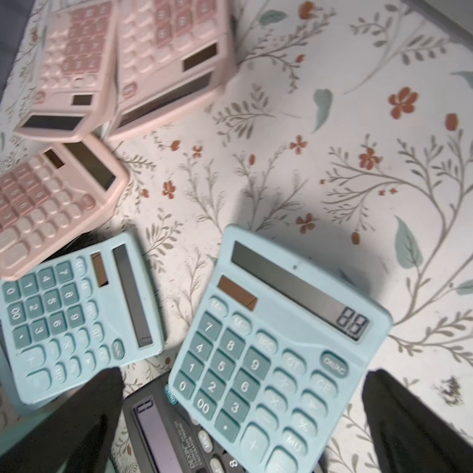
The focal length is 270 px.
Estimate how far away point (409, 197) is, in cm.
17.4
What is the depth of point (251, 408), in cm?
19.4
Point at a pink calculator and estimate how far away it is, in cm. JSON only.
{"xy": [56, 198], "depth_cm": 28.2}
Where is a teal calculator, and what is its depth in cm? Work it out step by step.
Location: (287, 334)
Edge pixels: (193, 319), (347, 403)
Size in pixels = √((347 - 193)² + (403 - 319)²) = 175 px
Physical size ≈ 12.4 cm
Distance = focal length × physical size / size in pixels = 270 × 12.4 / 175 = 19.1 cm
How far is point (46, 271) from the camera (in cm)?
27.0
